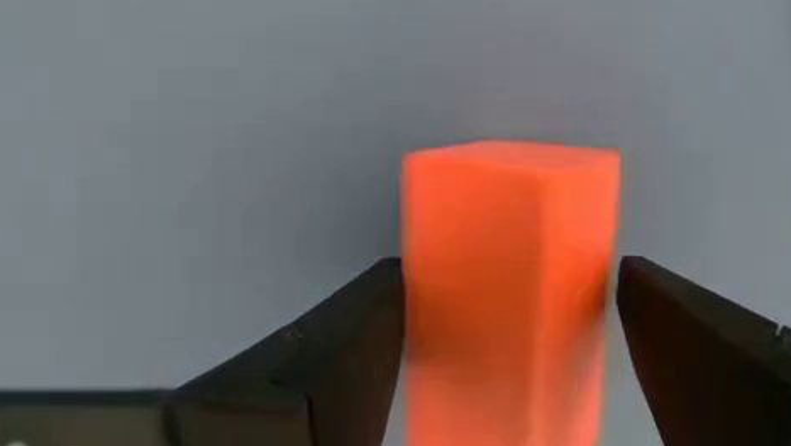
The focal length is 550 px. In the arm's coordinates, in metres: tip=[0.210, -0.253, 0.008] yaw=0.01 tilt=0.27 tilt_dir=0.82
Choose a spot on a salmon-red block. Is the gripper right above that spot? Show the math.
Salmon-red block: pixel (510, 301)
Going straight down, the gripper lands at: (511, 276)
Offset right in the picture ≈ -0.006 m
Offset up in the picture ≈ 0.004 m
Picture right, in the arm's axes = (cos(yaw), sin(yaw)) = (cos(0.01), sin(0.01)) = (1.000, 0.010)
Picture up, in the arm's axes = (-sin(yaw), cos(yaw)) = (-0.010, 1.000)
Move = offset right * picture right + offset up * picture up = -0.006 * (1.000, 0.010) + 0.004 * (-0.010, 1.000) = (-0.006, 0.004) m
Goal = tip + move = (0.210, -0.253) + (-0.006, 0.004) = (0.204, -0.249) m
Length of the move = sqrt((-0.006)^2 + 0.004^2) = 0.007 m
Lined up (within 0.02 m)? 0.007 < 0.02, so yes
